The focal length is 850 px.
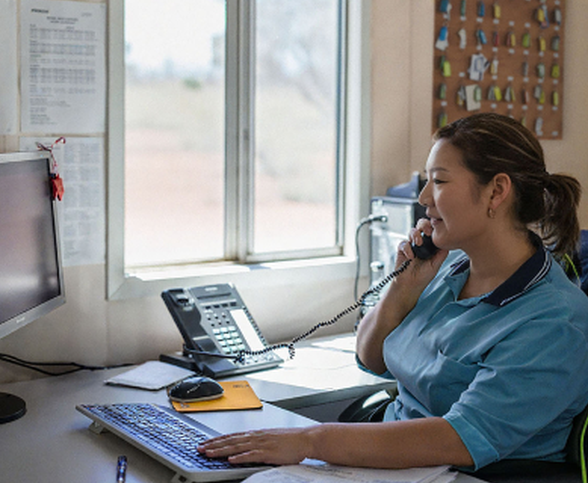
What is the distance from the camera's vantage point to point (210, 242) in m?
2.65

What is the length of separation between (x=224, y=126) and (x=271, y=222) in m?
0.35

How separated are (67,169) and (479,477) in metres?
1.33

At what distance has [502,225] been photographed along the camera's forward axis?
177cm

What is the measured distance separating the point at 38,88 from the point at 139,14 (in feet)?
1.35

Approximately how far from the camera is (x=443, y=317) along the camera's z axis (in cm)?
186

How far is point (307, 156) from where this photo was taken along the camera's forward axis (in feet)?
9.23

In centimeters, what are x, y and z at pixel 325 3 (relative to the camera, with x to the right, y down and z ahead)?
(10, -79, 279)

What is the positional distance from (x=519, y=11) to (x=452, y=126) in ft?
5.06

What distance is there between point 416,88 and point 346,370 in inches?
42.4

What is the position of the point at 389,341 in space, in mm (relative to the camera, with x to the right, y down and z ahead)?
(220, 231, 1976)

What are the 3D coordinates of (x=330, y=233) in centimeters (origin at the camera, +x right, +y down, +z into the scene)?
(12, -3, 289)

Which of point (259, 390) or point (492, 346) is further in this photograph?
point (259, 390)

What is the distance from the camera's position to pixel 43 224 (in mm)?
2075

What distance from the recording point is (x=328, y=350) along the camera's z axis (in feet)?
8.38

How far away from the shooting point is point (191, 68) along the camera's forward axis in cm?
255

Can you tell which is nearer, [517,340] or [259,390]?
[517,340]

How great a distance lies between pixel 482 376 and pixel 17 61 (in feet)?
4.61

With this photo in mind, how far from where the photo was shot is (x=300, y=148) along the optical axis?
110 inches

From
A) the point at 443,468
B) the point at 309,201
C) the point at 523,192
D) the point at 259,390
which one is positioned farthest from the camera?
the point at 309,201

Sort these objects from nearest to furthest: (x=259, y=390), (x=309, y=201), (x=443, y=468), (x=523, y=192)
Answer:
1. (x=443, y=468)
2. (x=523, y=192)
3. (x=259, y=390)
4. (x=309, y=201)

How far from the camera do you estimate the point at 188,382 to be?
1.92 meters

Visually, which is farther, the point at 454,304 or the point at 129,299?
the point at 129,299
